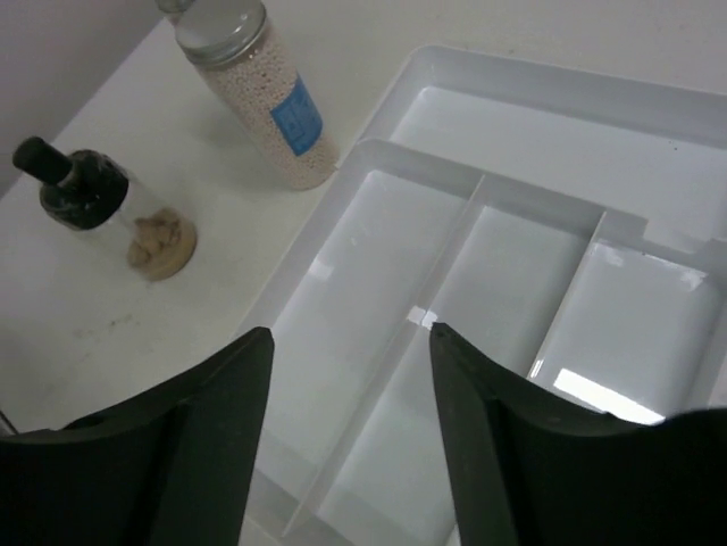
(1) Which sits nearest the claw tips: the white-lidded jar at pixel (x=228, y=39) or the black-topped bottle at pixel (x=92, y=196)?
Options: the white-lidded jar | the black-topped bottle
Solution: the white-lidded jar
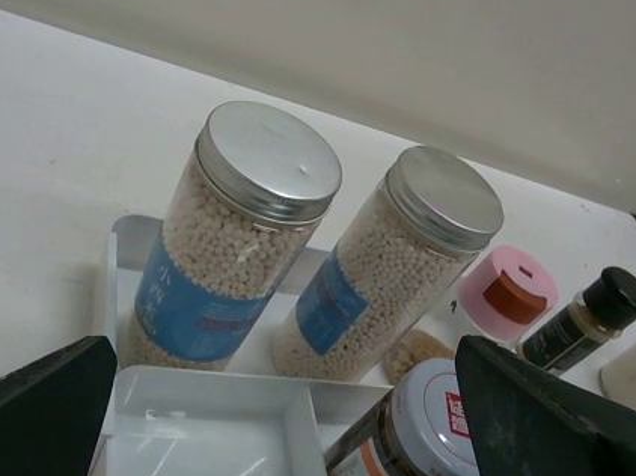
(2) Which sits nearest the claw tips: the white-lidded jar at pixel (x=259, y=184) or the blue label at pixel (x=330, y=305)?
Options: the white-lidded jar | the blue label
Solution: the white-lidded jar
